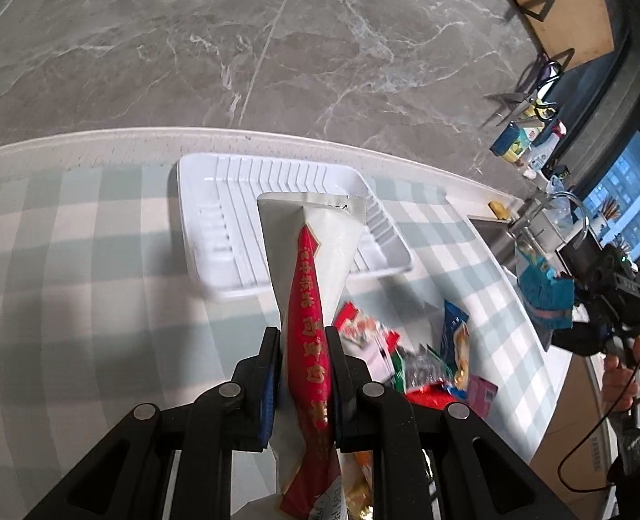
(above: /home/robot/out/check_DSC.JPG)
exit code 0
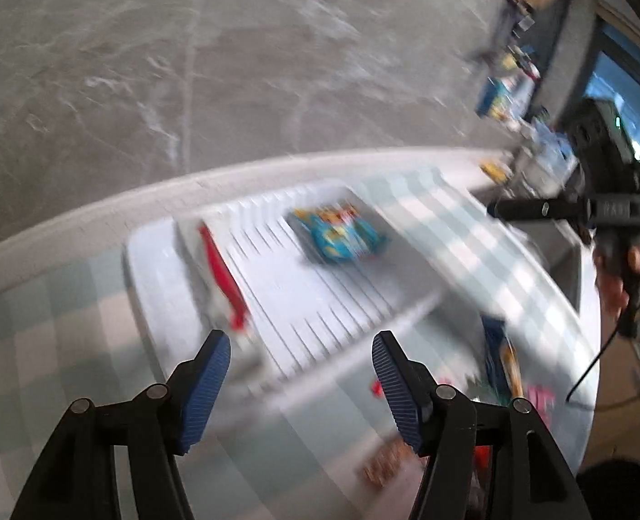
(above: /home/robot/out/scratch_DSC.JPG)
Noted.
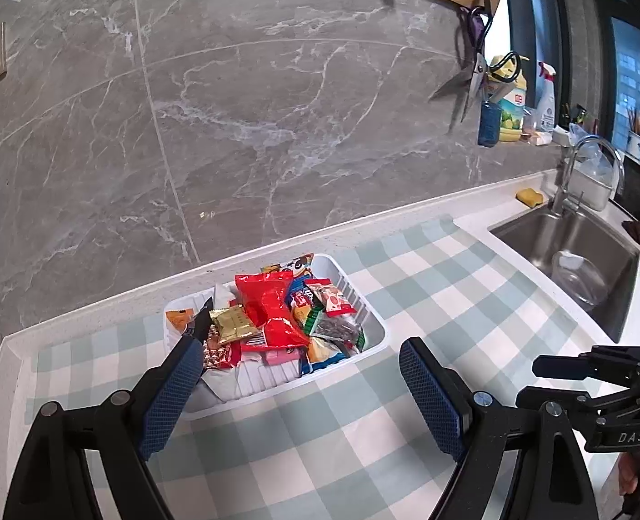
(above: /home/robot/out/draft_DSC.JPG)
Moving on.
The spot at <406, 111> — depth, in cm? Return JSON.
{"result_cm": 44.7}
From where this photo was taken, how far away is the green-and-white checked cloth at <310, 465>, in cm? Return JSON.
{"result_cm": 26.3}
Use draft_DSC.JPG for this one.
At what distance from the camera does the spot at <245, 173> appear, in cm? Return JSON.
{"result_cm": 37.4}
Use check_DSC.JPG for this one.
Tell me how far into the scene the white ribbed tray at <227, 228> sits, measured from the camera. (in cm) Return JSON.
{"result_cm": 32.7}
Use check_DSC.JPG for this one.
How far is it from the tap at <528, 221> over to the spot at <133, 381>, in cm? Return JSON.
{"result_cm": 160.0}
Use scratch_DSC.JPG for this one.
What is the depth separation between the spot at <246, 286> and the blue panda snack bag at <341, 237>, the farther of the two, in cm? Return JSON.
{"result_cm": 4.6}
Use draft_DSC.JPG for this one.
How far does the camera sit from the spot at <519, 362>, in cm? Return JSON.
{"result_cm": 34.9}
